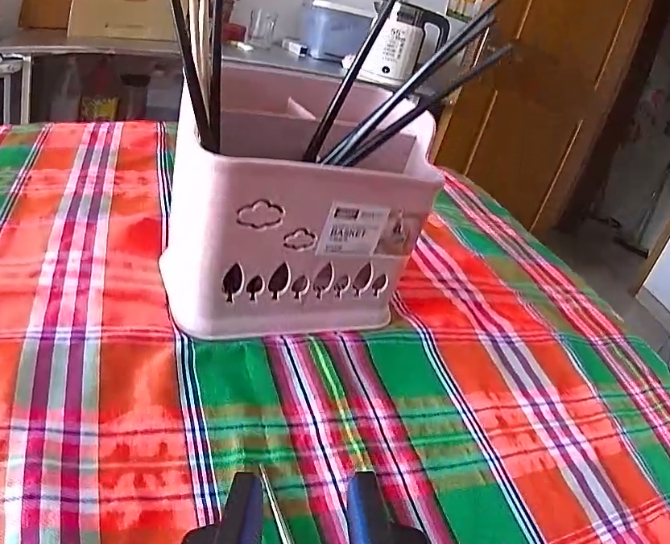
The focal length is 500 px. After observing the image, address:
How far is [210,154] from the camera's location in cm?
22.3

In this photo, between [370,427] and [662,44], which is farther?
[662,44]

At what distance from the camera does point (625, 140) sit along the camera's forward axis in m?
3.011

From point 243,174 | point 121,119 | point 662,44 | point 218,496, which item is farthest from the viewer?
point 662,44

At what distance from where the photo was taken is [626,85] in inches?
106.41

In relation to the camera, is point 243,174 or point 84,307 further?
point 84,307

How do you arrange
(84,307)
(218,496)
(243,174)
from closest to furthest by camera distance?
(218,496), (243,174), (84,307)

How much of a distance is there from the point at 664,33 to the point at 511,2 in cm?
240.1

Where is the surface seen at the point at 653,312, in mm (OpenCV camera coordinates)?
(1910, 159, 2524)

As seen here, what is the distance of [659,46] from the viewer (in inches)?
101.93

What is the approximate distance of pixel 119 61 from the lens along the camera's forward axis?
4.118ft

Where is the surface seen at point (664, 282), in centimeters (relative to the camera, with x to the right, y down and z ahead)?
(197.0, -2.4, 249.5)

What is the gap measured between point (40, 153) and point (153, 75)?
3.370 feet

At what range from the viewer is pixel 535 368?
0.341m

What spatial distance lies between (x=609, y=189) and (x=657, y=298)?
1016 millimetres

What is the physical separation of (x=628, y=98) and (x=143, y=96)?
118.17 inches

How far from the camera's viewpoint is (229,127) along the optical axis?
25.9cm

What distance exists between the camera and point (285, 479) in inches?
8.22

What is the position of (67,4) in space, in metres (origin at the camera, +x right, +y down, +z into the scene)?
(-0.746, -0.823, 1.140)

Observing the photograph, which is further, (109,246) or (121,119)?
(121,119)

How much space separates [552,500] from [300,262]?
0.650 feet

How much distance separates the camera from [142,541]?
16.2 cm
